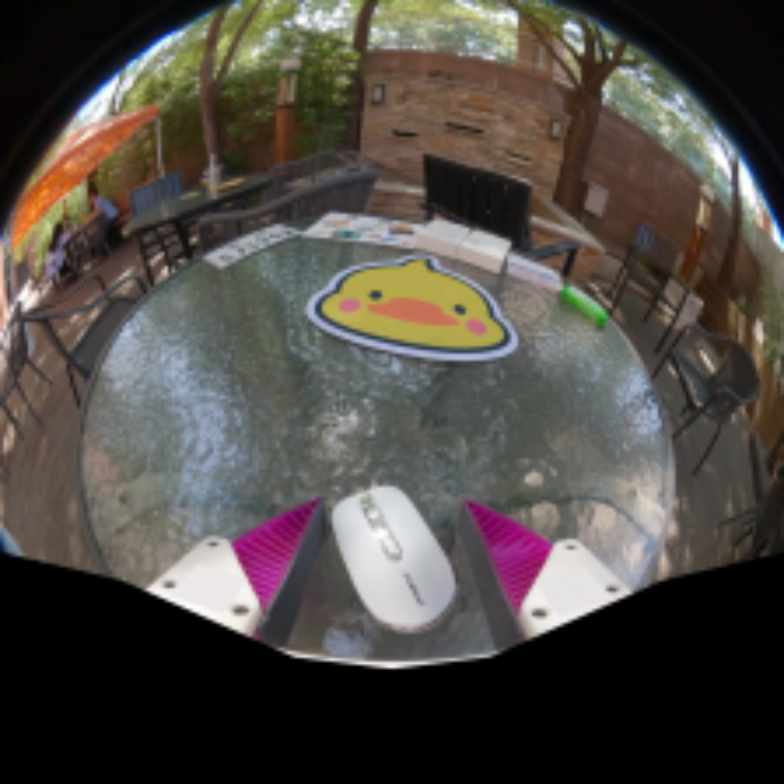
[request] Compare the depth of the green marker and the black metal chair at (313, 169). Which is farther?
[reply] the black metal chair
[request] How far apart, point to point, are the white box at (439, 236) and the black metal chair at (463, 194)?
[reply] 61.7 cm
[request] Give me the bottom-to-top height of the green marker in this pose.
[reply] 1.5 cm
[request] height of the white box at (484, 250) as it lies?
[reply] 2.6 cm
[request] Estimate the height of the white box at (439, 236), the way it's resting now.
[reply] 2.7 cm
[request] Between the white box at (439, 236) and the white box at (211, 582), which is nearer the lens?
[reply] the white box at (211, 582)
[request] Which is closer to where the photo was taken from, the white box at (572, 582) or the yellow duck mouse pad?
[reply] the white box
